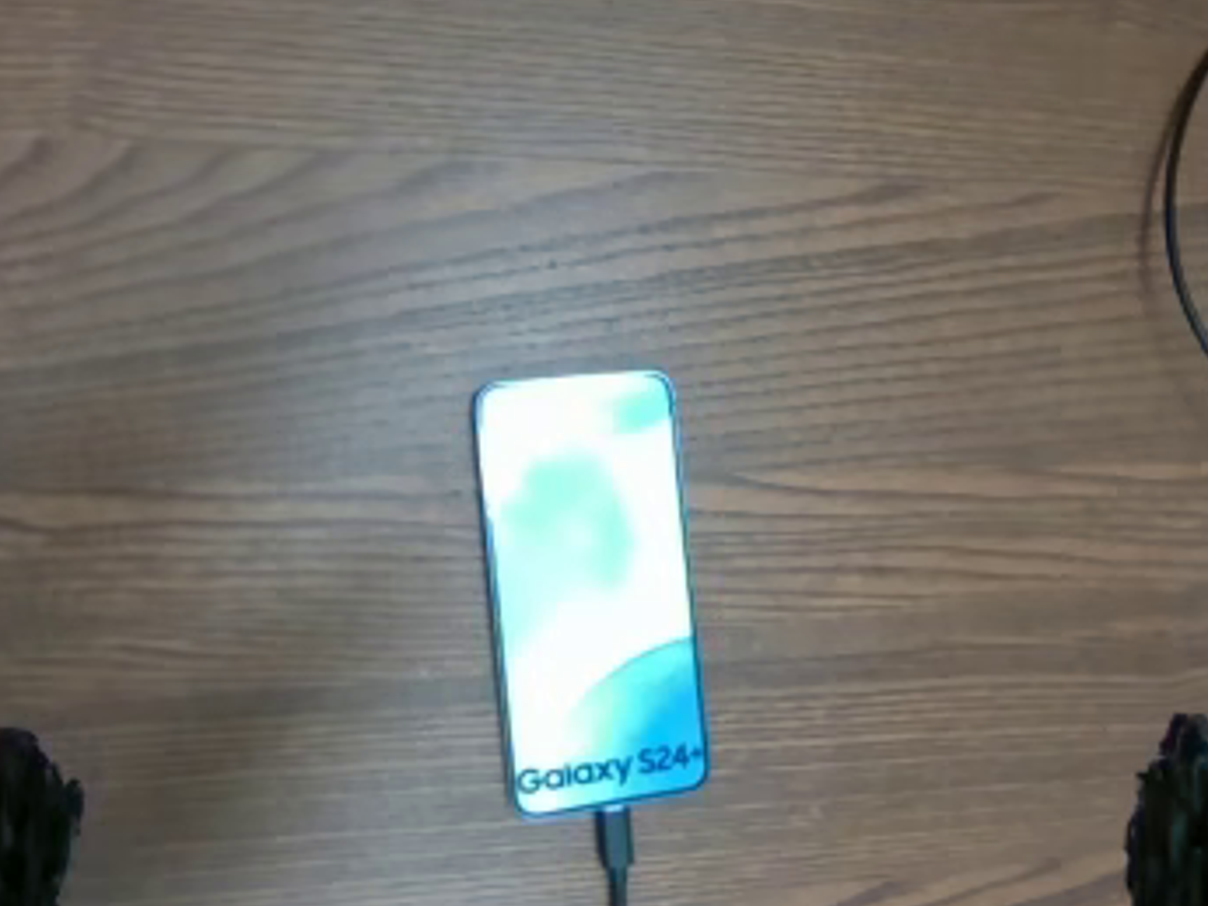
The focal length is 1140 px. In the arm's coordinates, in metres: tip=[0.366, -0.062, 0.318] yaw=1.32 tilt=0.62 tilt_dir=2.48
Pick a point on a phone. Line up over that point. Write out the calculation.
Phone: at (579, 439)
Spot straight below the gripper: (356, 580)
Error right in the picture ≈ 0.078 m
Error up in the picture ≈ 0.053 m
Picture right, in the arm's axes = (cos(yaw), sin(yaw)) = (cos(1.32), sin(1.32)) = (0.248, 0.969)
Picture up, in the arm's axes = (-sin(yaw), cos(yaw)) = (-0.969, 0.248)
Move = error right * picture right + error up * picture up = 0.078 * (0.248, 0.969) + 0.053 * (-0.969, 0.248) = (-0.032, 0.089) m
New position = tip + move = (0.366, -0.062) + (-0.032, 0.089) = (0.334, 0.027) m
Length of the move = sqrt((-0.032)^2 + 0.089^2) = 0.095 m
Lined up already (within 0.02 m)? 0.095 >= 0.02, so no
